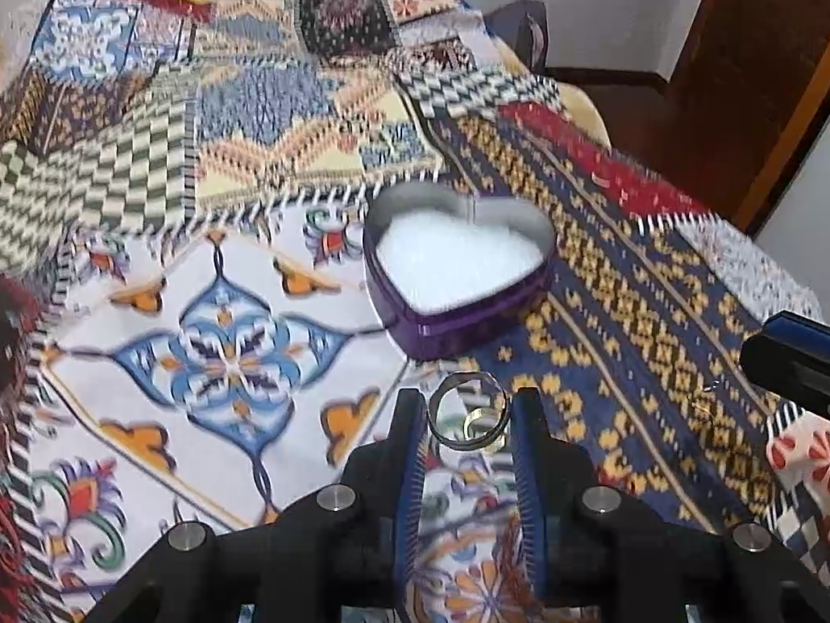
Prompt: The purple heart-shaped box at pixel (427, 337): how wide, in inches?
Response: 3.4 inches

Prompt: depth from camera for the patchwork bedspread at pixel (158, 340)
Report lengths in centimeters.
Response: 19.7 centimeters

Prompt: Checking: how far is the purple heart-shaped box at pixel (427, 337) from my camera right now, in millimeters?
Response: 218 millimeters

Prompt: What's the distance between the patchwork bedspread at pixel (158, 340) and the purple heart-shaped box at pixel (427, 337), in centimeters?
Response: 12.9 centimeters

